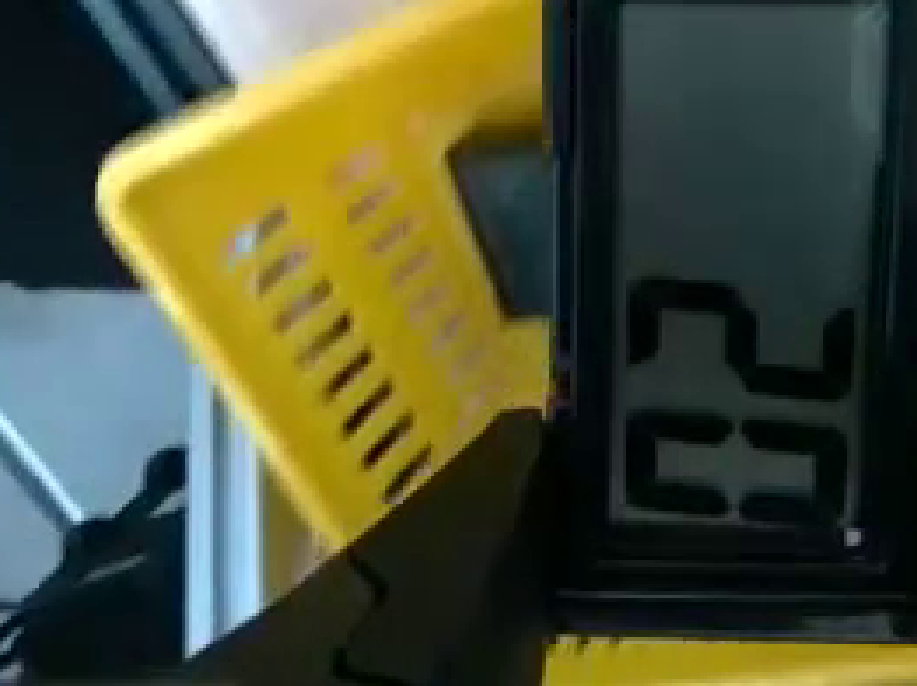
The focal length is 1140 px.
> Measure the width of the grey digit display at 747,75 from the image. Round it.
2 centimetres.
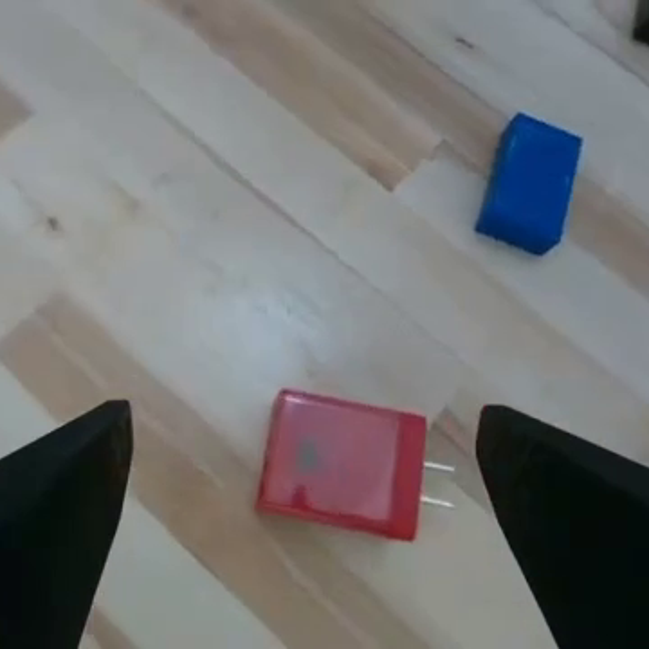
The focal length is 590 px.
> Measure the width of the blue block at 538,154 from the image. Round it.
4 centimetres.
